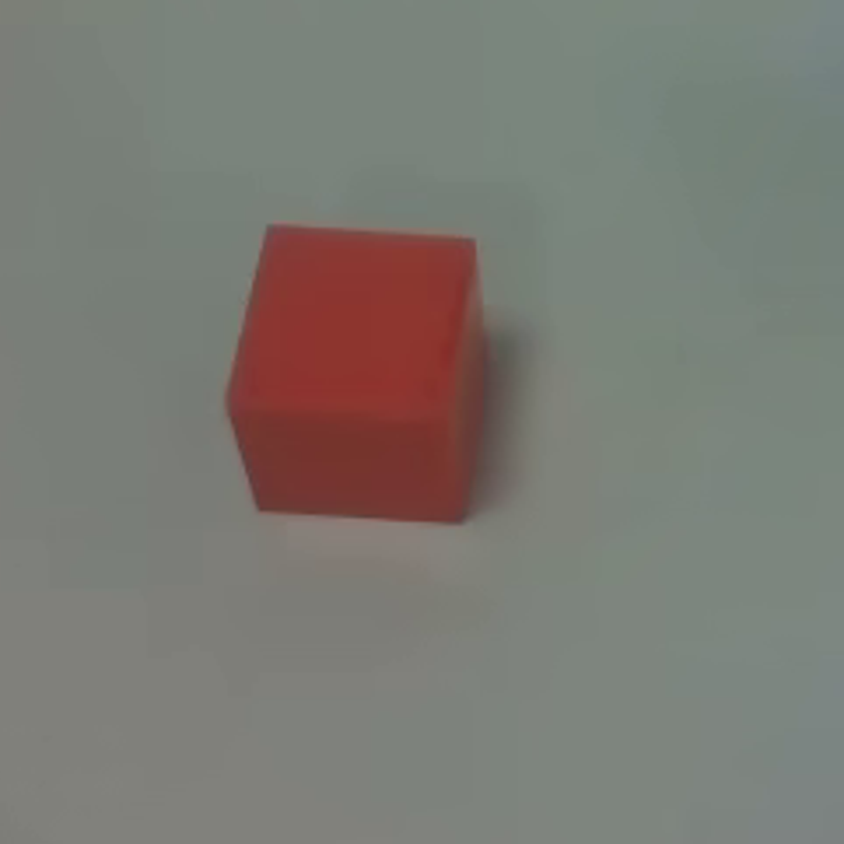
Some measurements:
Input: What's the actual width across the red cube located at (358, 369) (cm)?
Output: 3.9
